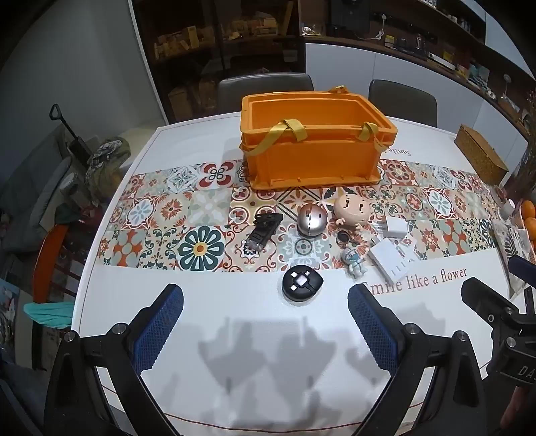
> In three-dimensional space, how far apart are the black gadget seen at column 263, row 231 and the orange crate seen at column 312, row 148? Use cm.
~17 cm
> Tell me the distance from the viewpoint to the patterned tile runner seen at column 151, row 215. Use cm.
~42 cm
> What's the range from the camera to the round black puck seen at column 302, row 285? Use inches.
~11 in
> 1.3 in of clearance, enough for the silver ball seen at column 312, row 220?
no
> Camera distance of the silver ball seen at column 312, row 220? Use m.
~0.34 m
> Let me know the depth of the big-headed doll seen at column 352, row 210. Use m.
~0.34 m
